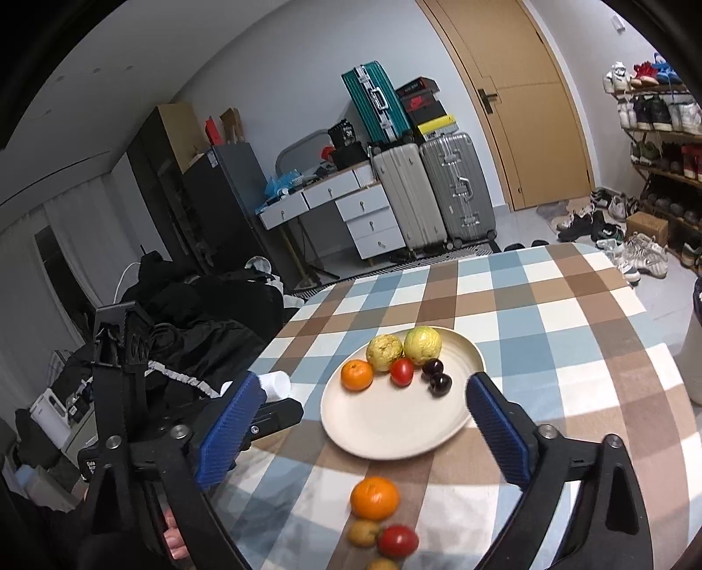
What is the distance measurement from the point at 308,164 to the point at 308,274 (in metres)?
1.185

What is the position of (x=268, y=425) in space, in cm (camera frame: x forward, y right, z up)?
(22.8, -9.1, -11.8)

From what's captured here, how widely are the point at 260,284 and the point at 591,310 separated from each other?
41.60 inches

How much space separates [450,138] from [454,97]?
0.899 meters

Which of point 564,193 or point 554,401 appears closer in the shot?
point 554,401

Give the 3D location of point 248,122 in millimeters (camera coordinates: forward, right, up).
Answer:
(2335, -1311, 2049)

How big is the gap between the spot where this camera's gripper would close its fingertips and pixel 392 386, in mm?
242

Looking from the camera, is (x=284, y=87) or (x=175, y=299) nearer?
(x=175, y=299)

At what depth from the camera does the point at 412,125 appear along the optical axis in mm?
1745

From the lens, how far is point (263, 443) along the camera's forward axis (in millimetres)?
347

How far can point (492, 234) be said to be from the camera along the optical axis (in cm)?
182.0

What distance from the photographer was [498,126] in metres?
1.932

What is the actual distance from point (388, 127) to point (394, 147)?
16.2 cm

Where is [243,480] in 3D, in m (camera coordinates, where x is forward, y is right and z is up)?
(0.289, -0.169, -0.250)

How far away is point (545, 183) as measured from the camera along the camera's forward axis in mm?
2081

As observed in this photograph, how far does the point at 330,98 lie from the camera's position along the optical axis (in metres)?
2.100

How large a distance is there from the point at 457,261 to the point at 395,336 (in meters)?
0.295

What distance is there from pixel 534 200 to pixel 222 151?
10.324 feet

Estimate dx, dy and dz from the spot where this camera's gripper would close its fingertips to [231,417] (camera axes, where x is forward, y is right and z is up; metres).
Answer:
(-0.047, -0.048, -0.004)

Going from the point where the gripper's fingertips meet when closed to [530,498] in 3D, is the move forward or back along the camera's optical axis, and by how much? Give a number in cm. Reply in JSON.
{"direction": "back", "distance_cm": 8.6}

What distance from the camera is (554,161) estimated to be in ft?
6.324

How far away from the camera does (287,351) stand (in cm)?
56.2

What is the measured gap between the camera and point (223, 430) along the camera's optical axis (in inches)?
2.95

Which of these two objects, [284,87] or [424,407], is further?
[284,87]

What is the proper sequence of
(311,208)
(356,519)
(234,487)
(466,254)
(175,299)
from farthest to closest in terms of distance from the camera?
(311,208), (466,254), (175,299), (234,487), (356,519)

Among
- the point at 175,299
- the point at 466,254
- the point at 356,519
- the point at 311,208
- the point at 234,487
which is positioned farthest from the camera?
the point at 311,208

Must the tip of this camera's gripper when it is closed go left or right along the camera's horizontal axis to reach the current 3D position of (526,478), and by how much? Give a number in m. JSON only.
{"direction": "right", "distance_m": 0.046}
